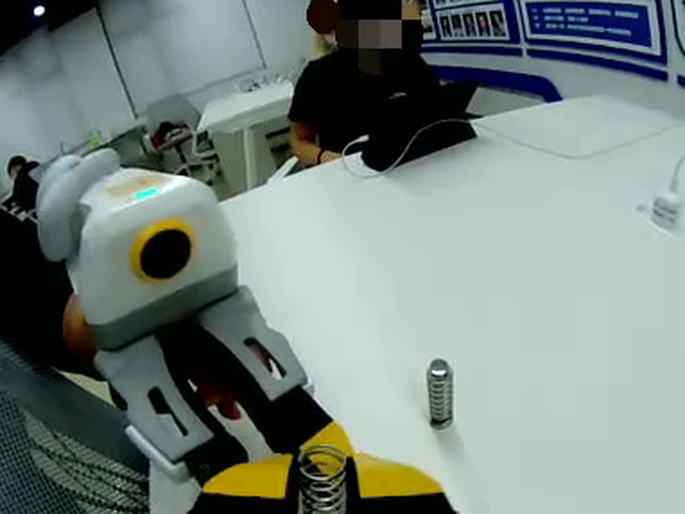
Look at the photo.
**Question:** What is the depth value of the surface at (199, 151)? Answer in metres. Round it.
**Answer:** 3.2

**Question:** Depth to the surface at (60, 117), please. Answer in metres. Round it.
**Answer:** 3.1

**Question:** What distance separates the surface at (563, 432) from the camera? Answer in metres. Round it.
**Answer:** 0.2

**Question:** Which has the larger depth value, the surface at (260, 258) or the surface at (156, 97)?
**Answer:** surface at (156, 97)

